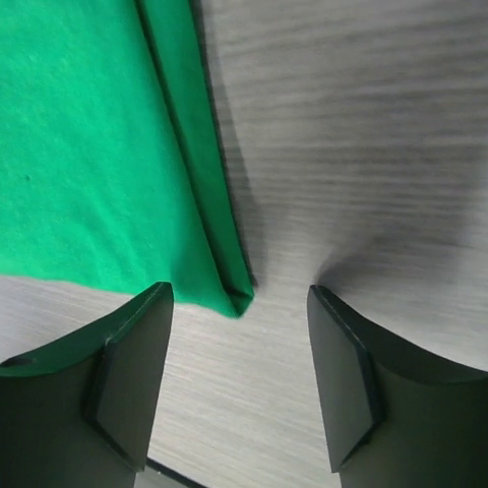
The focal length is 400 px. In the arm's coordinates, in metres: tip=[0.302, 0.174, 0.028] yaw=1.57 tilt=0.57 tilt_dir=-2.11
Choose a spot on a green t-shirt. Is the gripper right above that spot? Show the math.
Green t-shirt: at (52, 142)
Spot straight below the gripper: (257, 269)
Offset right in the image ≈ -0.095 m
Offset up in the image ≈ 0.038 m
Image right, in the arm's axes = (cos(yaw), sin(yaw)) = (cos(1.57), sin(1.57)) = (0.001, 1.000)
Image up, in the arm's axes = (-sin(yaw), cos(yaw)) = (-1.000, 0.001)
Move = offset right × image right + offset up × image up = -0.095 × (0.001, 1.000) + 0.038 × (-1.000, 0.001) = (-0.038, -0.095) m
New position = tip + move = (0.302, 0.174) + (-0.038, -0.095) = (0.264, 0.079) m
Length of the move = √((-0.038)² + (-0.095)²) = 0.102 m
Lined up (within 0.02 m)? 0.102 ≥ 0.02, so no
